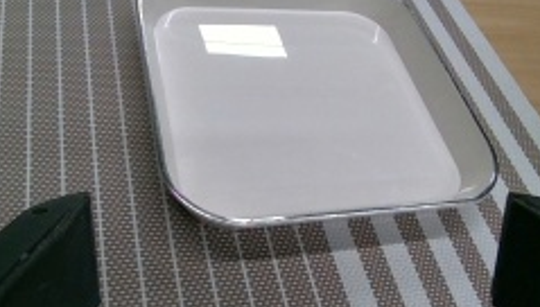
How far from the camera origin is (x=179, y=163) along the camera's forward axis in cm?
20.7

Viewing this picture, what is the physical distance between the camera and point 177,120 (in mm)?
221

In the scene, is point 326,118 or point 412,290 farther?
point 326,118

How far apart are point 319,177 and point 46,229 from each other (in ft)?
0.505

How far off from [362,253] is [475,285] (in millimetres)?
50

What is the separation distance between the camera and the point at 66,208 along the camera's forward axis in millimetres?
84

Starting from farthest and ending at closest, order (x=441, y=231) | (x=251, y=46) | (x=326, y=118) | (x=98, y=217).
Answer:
(x=251, y=46) > (x=326, y=118) > (x=441, y=231) > (x=98, y=217)

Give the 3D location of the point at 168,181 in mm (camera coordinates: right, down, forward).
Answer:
(-37, 11, 179)

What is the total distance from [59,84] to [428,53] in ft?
0.618

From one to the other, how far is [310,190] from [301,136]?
30 millimetres

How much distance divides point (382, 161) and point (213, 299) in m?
0.106

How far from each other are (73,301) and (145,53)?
157 millimetres

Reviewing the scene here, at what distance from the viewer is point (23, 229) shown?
0.076m

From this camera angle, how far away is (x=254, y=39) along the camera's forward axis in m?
0.266

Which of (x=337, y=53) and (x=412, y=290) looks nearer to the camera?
(x=412, y=290)

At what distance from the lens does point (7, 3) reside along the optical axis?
0.795ft

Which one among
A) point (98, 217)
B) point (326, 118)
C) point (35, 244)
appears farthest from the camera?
point (326, 118)

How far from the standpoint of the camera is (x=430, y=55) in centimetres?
27.0

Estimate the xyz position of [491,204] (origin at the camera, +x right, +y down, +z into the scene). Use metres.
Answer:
(0.104, 0.024, 0.233)

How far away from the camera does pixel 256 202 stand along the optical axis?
20.4 centimetres

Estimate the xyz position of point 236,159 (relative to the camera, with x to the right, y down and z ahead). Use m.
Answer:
(-0.015, 0.003, 0.215)

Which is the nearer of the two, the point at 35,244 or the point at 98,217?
the point at 35,244

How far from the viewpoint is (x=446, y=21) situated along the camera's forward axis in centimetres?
31.9
